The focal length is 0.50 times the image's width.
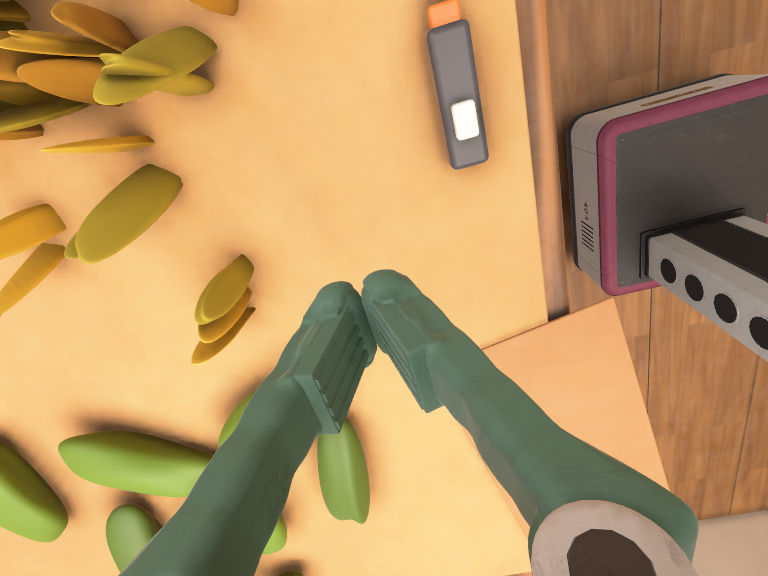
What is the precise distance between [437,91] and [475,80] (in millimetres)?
31

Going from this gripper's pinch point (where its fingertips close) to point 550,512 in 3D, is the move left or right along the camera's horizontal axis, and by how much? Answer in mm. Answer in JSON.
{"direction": "right", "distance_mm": 30}

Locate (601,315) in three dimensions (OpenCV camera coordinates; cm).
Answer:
(24.1, 3.1, 44.3)

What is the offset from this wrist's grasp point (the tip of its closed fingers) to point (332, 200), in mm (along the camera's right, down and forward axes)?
(-45, -93, 253)

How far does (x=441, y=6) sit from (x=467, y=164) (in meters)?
0.118

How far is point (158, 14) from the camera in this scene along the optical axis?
32.0cm

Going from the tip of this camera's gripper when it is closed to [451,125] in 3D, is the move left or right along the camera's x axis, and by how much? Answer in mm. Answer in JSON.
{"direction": "right", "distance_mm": 61}

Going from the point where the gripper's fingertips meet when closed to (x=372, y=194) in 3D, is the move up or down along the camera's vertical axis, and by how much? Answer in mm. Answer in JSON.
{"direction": "up", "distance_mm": 98}

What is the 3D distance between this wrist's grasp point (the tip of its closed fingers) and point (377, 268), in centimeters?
28.7

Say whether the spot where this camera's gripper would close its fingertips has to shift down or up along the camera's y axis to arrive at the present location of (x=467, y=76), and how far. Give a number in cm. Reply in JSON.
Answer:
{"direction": "up", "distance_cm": 17.5}

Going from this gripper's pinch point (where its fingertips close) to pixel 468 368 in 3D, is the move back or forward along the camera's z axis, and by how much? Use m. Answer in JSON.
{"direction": "back", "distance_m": 0.049}

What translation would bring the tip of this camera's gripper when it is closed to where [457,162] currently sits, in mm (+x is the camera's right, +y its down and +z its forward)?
(69, -116, 210)

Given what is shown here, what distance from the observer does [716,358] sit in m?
1.371

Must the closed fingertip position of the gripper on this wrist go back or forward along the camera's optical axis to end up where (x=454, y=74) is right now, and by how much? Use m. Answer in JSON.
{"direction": "forward", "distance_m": 0.179}

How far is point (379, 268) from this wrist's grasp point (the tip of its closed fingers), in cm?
28.7

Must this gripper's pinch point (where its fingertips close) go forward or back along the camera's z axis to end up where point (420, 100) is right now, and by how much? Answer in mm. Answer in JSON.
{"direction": "forward", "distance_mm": 213}

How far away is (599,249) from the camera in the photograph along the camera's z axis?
959 millimetres

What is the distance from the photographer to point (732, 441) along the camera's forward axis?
1551 mm

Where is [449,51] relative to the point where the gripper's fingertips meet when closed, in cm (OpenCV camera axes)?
(5.6, -19.0, 17.2)

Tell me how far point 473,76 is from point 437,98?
1.26 inches
